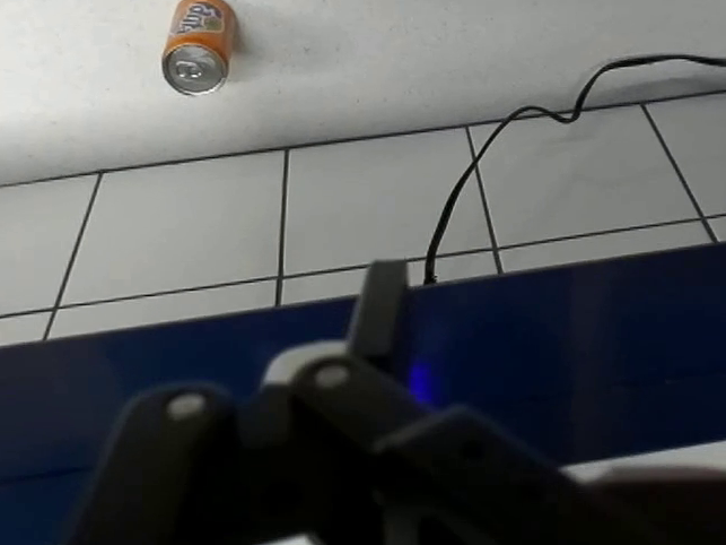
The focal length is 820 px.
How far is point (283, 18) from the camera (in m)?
0.819
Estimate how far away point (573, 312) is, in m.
0.257
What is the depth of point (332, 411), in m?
0.107
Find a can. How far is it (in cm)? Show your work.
Pixel: (203, 19)
Edges: (167, 37), (230, 50)
Apparent size = sqrt((230 - 167)^2 + (50 - 37)^2) = 64 px
True size: about 5.3 cm
Depth = focal length * true size / apparent size = 820 * 5.3 / 64 = 67.9 cm
